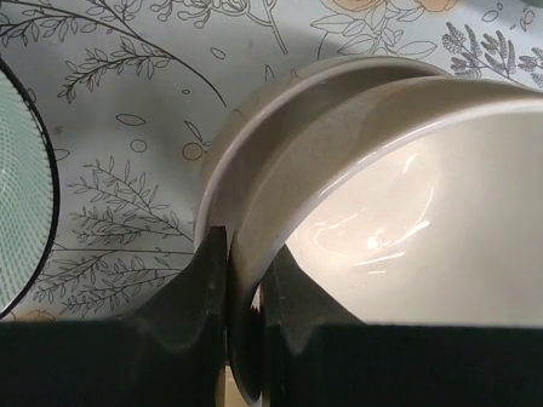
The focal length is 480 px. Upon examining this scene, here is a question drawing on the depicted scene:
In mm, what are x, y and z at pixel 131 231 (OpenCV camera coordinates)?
(-60, 12, 204)

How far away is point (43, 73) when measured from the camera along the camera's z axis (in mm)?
164

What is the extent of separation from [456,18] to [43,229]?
19.1 cm

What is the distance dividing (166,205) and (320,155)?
11.8cm

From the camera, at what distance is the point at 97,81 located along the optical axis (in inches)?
6.74

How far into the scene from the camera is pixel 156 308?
83mm

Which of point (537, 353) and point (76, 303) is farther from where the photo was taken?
point (76, 303)

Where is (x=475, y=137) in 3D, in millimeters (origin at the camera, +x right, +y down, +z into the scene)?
(63, -20, 148)

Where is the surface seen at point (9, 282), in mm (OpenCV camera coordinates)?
(-77, 23, 138)

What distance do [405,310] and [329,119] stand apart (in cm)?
9.3

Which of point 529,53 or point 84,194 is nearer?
point 84,194

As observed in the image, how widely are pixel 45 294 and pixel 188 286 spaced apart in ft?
0.451

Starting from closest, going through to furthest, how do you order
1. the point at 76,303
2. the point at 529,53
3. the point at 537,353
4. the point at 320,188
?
the point at 537,353 < the point at 320,188 < the point at 76,303 < the point at 529,53

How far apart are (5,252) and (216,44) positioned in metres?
0.105

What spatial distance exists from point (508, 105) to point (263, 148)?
0.067 meters

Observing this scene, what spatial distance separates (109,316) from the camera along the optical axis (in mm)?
218

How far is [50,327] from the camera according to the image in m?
0.034

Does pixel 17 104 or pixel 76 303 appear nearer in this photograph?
pixel 17 104

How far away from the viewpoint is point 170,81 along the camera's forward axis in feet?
0.593

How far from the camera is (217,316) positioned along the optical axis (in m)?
0.080

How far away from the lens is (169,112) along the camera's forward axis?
18.6cm

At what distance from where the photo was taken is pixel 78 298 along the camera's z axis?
0.685 feet

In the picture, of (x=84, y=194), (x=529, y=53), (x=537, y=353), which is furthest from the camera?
(x=529, y=53)
